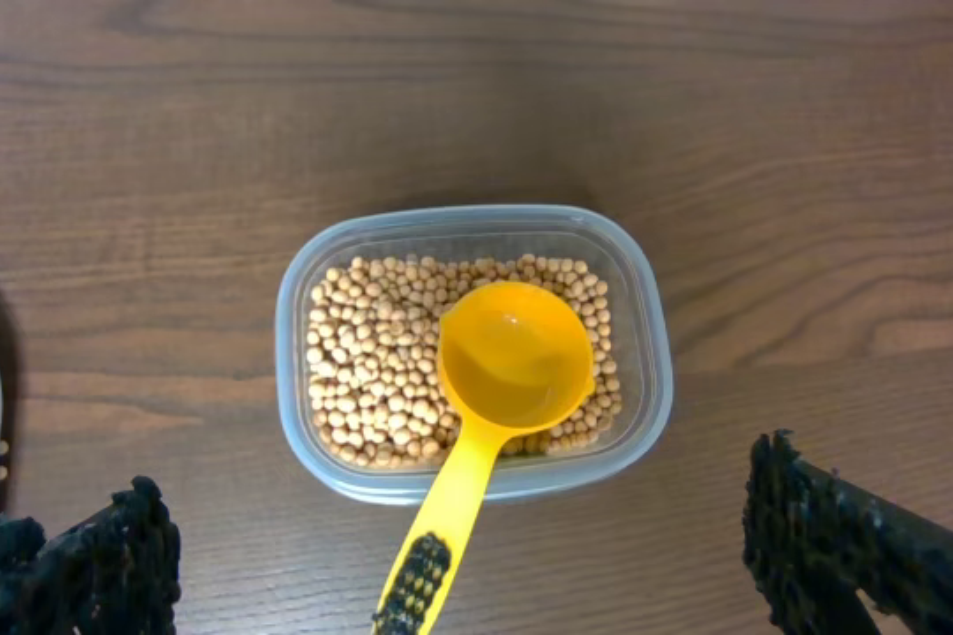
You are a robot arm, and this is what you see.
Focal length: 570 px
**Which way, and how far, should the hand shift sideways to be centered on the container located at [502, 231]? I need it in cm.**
Just about 2.7 centimeters right.

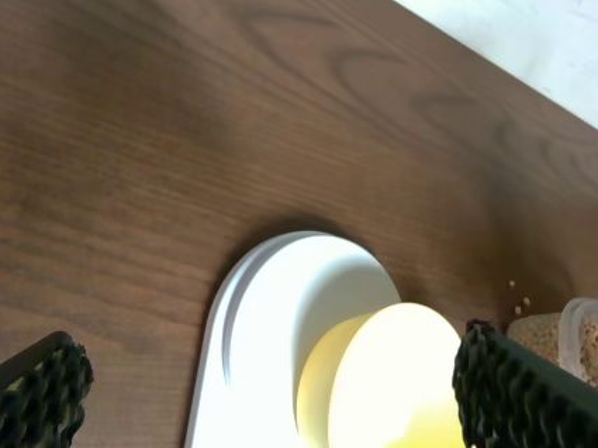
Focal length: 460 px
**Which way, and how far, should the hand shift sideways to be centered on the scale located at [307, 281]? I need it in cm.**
Just about 2.3 centimeters right.

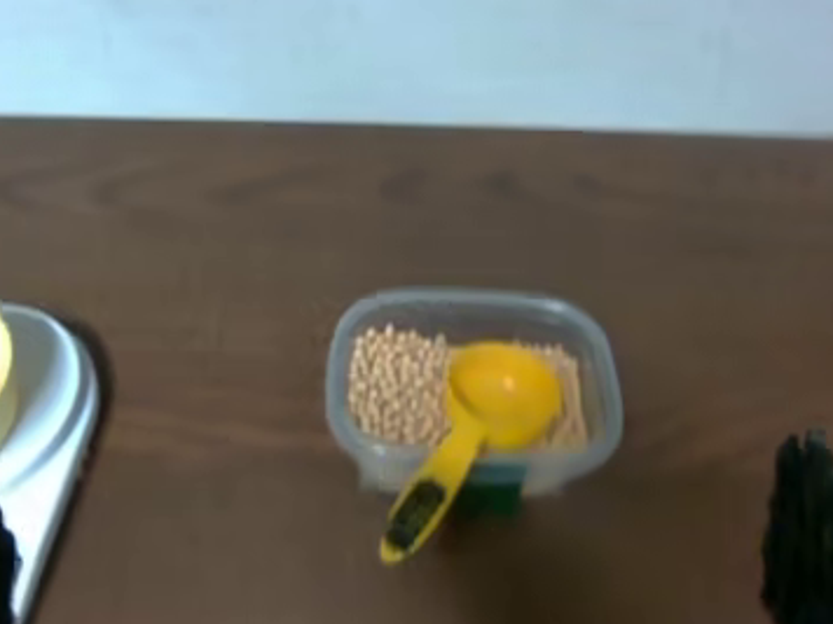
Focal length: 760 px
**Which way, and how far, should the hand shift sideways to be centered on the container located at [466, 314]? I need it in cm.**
Just about 5.7 centimeters right.

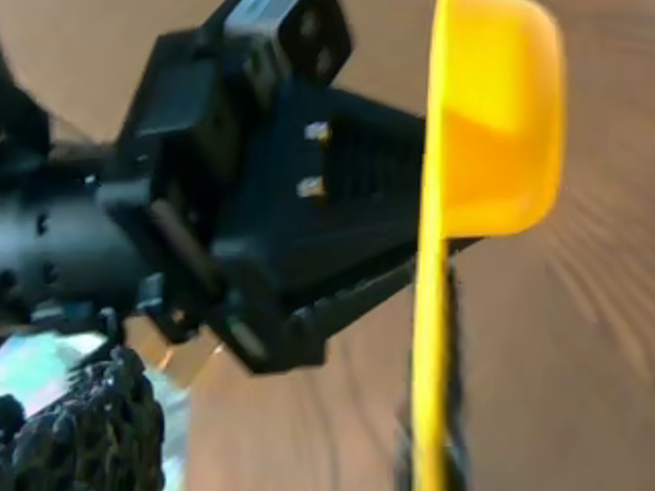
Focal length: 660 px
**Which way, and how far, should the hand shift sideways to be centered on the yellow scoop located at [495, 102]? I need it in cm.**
Just about 1.6 centimeters right.

